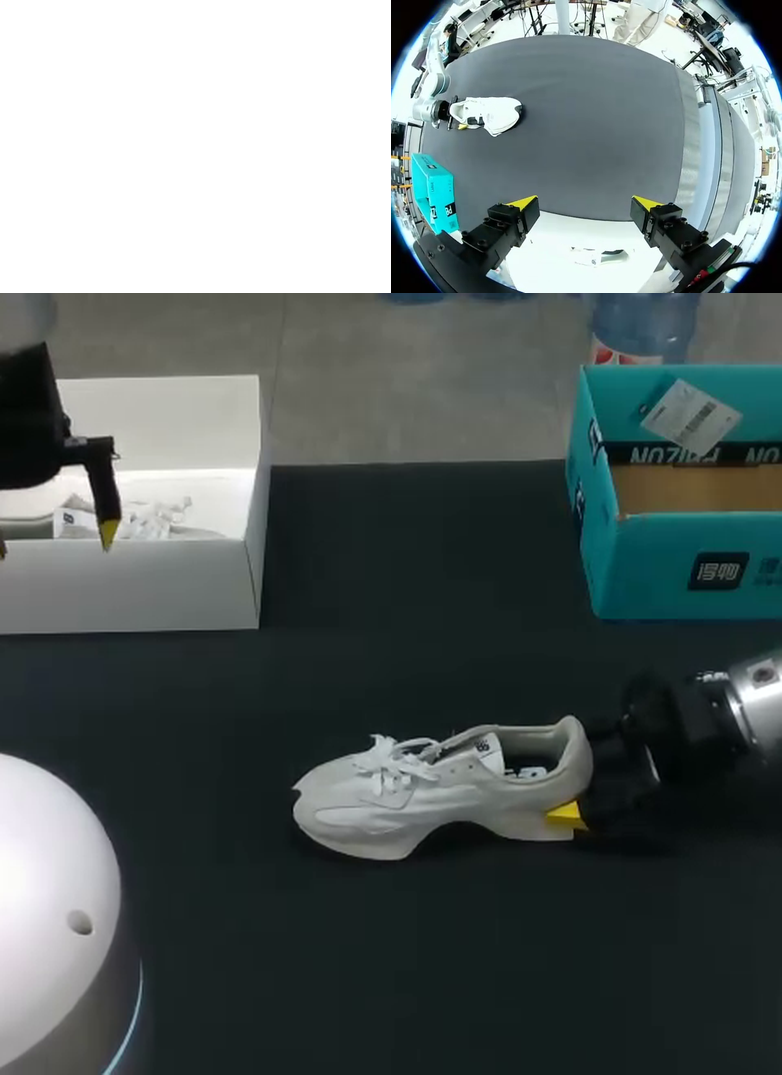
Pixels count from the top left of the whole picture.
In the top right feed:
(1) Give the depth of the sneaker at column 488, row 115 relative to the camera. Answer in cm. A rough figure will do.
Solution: About 27 cm
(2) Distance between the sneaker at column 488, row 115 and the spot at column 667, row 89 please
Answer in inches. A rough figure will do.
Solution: About 24 in
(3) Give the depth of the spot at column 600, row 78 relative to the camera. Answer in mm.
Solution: About 374 mm
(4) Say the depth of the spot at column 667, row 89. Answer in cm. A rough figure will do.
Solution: About 39 cm
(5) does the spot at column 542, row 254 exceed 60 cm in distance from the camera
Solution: No
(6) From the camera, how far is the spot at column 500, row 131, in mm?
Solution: About 329 mm
